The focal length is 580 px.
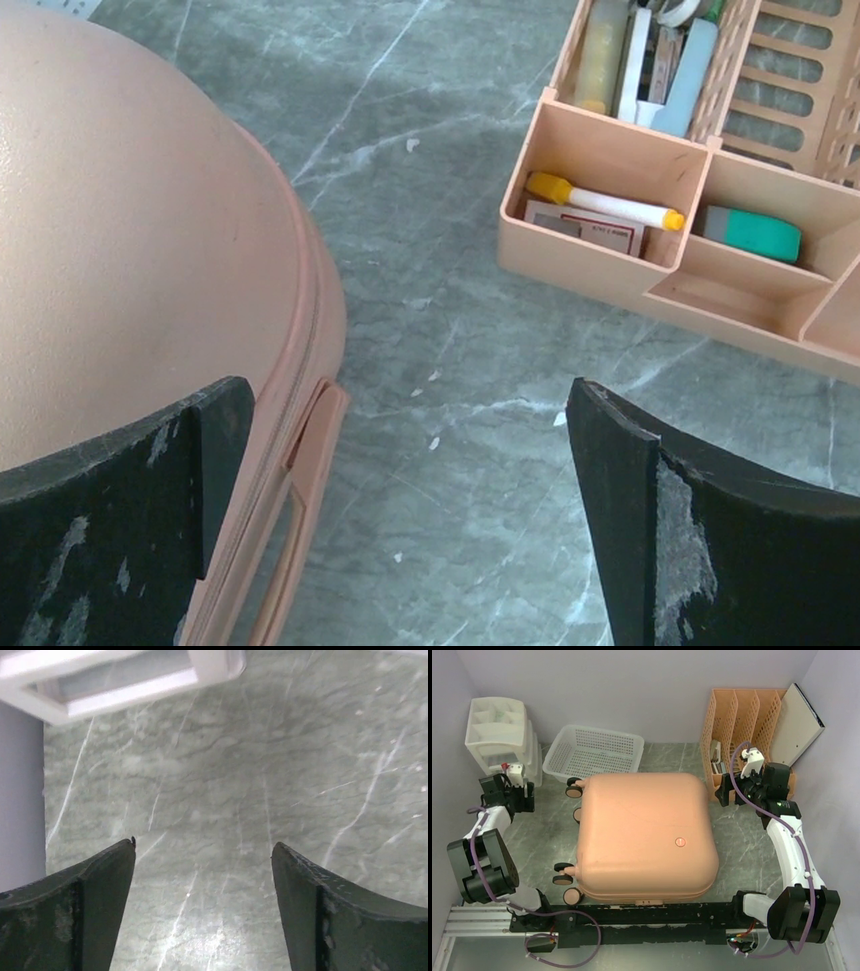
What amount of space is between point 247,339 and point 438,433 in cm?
18.2

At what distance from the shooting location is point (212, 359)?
17.0cm

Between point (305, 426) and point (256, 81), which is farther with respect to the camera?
point (256, 81)

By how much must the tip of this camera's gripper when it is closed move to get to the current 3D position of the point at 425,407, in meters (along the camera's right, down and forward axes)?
(0.003, 0.032, 0.198)

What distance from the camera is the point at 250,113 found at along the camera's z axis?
38.8cm

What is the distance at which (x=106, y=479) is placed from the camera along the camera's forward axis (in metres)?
0.085

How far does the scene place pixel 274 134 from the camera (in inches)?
15.14

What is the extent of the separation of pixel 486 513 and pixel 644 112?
0.248m

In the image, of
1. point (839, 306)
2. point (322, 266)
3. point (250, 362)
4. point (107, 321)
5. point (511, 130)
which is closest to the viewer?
point (107, 321)

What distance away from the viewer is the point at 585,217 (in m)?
0.336

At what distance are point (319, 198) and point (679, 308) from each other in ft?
0.743

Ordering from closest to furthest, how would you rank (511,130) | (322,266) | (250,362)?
1. (250,362)
2. (322,266)
3. (511,130)

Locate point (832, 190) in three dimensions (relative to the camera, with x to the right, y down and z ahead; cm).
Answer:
(18.3, -6.0, 26.3)

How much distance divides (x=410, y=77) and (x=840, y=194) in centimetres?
25.6

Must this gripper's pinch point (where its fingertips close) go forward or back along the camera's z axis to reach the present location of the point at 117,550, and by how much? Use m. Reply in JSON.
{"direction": "back", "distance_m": 0.063}

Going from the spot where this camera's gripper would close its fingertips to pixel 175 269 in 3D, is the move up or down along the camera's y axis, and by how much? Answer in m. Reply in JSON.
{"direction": "up", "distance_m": 0.032}

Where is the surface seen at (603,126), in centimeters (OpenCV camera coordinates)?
(8.4, -9.5, 28.0)

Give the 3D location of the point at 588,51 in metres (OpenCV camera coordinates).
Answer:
(0.097, -0.165, 0.352)

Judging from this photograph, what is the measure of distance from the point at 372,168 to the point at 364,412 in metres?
0.154

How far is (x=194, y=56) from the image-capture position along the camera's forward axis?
15.71 inches

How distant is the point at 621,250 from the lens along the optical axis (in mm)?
334

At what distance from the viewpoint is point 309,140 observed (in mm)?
382

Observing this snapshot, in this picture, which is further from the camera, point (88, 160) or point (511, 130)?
point (511, 130)

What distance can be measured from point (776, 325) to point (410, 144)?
0.242 m

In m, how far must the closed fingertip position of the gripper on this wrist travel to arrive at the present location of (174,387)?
0.065

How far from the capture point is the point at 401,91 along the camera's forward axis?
0.382 meters

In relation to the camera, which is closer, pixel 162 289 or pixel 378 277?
pixel 162 289
